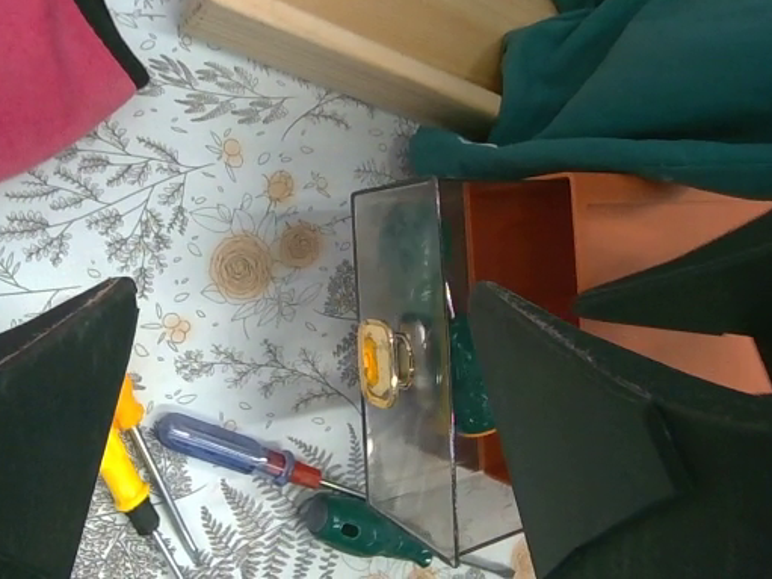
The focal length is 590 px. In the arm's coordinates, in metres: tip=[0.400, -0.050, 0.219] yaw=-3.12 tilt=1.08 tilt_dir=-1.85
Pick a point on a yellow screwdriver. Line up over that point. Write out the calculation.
Yellow screwdriver: pixel (132, 495)
Where the gripper would land: (126, 291)
Error right in the image ≈ 0.005 m
Error up in the image ≈ -0.103 m
Image right, in the arm's axes = (cos(yaw), sin(yaw)) = (cos(-3.12), sin(-3.12)) = (-1.000, -0.022)
Image up, in the arm's axes = (-sin(yaw), cos(yaw)) = (0.022, -1.000)
Move = error right × image right + error up × image up = 0.005 × (-1.000, -0.022) + (-0.103) × (0.022, -1.000) = (-0.007, 0.103) m
New position = tip + move = (0.400, -0.050) + (-0.007, 0.103) = (0.393, 0.053) m
Distance to move = √((-0.007)² + 0.103²) = 0.103 m
Lined up before the move (within 0.02 m)? 0.103 ≥ 0.02, so no
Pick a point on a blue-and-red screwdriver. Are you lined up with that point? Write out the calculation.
Blue-and-red screwdriver: pixel (183, 434)
Where the gripper would land: (126, 291)
Error right in the image ≈ 0.030 m
Error up in the image ≈ -0.076 m
Image right, in the arm's axes = (cos(yaw), sin(yaw)) = (cos(-3.12), sin(-3.12)) = (-1.000, -0.022)
Image up, in the arm's axes = (-sin(yaw), cos(yaw)) = (0.022, -1.000)
Move = error right × image right + error up × image up = 0.030 × (-1.000, -0.022) + (-0.076) × (0.022, -1.000) = (-0.032, 0.075) m
New position = tip + move = (0.400, -0.050) + (-0.032, 0.075) = (0.368, 0.025) m
Distance to move = √((-0.032)² + 0.075²) = 0.082 m
Lined up (within 0.02 m)? 0.082 ≥ 0.02, so no
